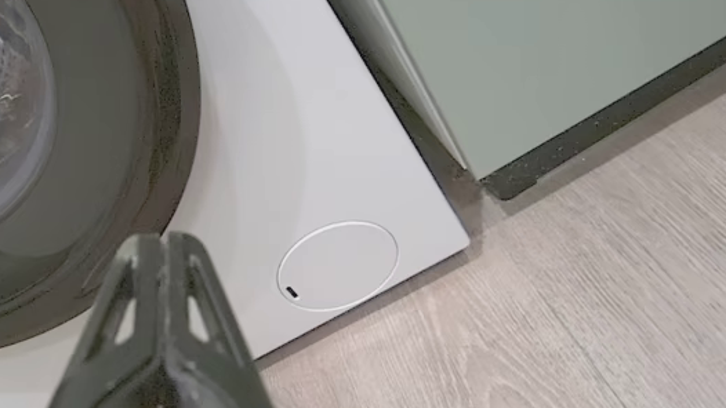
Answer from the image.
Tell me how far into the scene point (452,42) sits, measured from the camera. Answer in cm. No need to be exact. 55 centimeters
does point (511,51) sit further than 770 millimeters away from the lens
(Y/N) N
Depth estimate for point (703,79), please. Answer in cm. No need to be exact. 72 centimeters
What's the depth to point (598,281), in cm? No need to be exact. 64 centimeters
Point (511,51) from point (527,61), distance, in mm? 18 millimeters
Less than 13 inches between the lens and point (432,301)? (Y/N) N
